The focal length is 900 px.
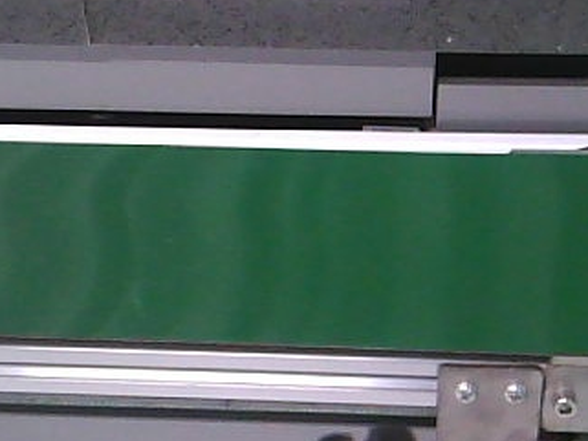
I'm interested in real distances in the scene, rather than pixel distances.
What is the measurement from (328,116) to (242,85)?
6.1cm

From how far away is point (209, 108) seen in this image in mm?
620

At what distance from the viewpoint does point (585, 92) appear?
1.914 feet

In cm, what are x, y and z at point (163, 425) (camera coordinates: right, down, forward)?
(-5.2, 8.3, 36.7)

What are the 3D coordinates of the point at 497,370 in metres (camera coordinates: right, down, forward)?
(0.064, 0.048, 0.281)

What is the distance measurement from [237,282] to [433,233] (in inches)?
3.19

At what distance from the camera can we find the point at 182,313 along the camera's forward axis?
12.23 inches

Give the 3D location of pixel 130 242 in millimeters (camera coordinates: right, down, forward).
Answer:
(-63, 9, 355)

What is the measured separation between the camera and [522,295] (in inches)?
12.24

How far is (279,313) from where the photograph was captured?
308 millimetres

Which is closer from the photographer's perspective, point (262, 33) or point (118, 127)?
point (262, 33)

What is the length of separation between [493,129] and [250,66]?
0.168 m

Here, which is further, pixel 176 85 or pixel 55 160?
pixel 176 85

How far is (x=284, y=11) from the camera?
56.3 cm

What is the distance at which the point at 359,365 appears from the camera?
0.950 ft

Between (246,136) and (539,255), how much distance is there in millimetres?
307

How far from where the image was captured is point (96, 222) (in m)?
0.369

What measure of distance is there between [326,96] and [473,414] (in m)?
0.349

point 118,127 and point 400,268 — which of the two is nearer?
point 400,268

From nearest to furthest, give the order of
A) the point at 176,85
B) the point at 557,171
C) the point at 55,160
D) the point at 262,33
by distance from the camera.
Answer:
the point at 557,171 < the point at 55,160 < the point at 262,33 < the point at 176,85

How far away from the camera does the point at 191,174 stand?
1.323 feet

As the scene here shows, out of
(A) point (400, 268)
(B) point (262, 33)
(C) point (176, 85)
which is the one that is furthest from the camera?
(C) point (176, 85)

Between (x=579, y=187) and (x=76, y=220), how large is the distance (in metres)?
0.210
